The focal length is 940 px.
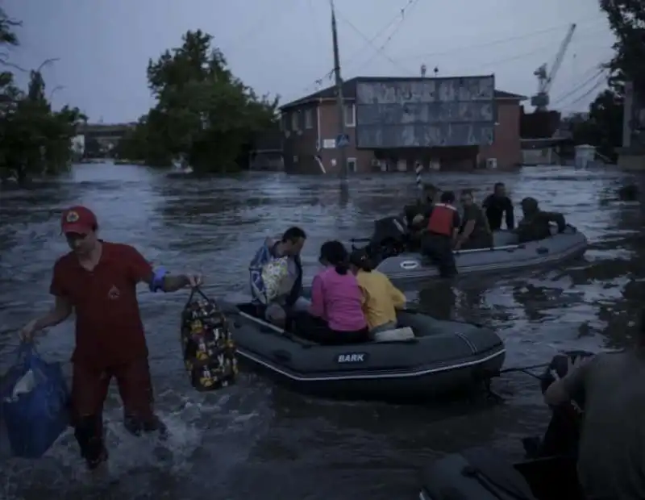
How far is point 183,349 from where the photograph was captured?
6195 millimetres

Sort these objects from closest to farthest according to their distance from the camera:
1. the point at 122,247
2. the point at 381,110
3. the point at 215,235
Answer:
1. the point at 122,247
2. the point at 215,235
3. the point at 381,110

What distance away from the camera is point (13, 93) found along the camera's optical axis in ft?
162

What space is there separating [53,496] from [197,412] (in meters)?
1.99

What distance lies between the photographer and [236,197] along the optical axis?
1551 inches

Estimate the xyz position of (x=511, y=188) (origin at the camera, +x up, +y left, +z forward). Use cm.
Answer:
(264, -809, 4038)

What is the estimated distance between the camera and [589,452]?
3934 mm

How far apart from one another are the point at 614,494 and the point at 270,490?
9.63ft

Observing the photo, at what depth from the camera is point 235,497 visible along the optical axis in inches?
242

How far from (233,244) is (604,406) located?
1740 cm

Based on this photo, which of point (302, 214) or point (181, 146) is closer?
point (302, 214)

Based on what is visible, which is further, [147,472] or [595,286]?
[595,286]

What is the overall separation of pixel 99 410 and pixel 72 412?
164 millimetres

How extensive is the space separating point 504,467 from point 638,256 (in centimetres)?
1402

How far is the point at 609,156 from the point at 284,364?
6822 centimetres

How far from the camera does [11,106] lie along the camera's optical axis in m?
46.9

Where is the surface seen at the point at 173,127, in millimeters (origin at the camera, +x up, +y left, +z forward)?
(9244, 11184, 70938)

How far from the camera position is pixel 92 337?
5.62 m

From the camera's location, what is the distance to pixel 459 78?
57.1 metres

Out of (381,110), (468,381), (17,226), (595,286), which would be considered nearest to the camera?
(468,381)

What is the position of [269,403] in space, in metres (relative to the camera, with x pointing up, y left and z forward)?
(-1.33, 0.46, 8.16)

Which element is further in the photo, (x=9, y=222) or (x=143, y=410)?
(x=9, y=222)

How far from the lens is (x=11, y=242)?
22516mm
